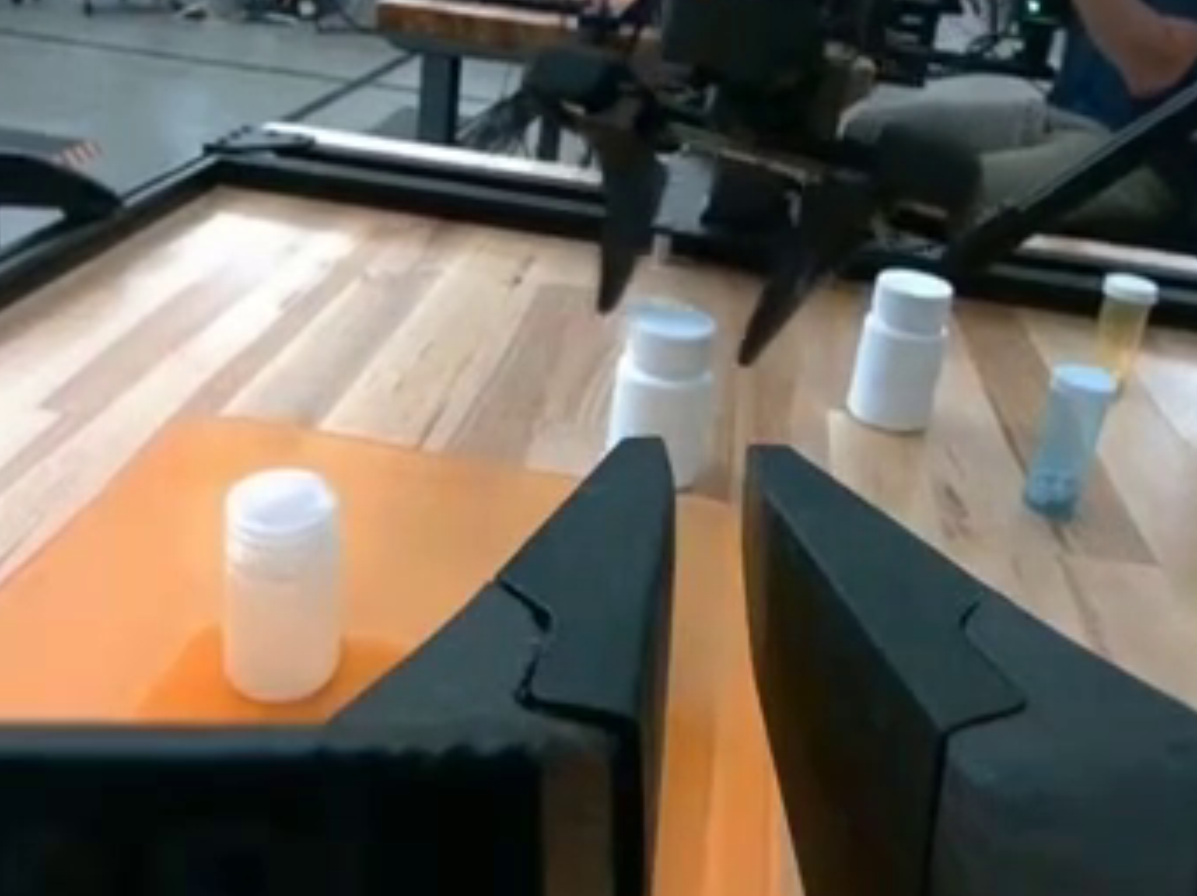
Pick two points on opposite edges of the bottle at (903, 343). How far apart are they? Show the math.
Physical size ≈ 7.7 cm
Edge pixels: (883, 429), (920, 273)
Size in pixels = √((920 − 883)² + (429 − 273)²) = 160 px
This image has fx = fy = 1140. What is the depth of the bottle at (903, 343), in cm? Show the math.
Distance = focal length × physical size / size in pixels = 1140 × 7.7 / 160 = 54.9 cm
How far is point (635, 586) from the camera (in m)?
0.076
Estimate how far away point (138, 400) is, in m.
0.487
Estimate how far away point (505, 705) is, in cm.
6.1
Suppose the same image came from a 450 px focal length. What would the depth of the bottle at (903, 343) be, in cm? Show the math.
Distance = focal length × physical size / size in pixels = 450 × 7.7 / 160 = 21.7 cm
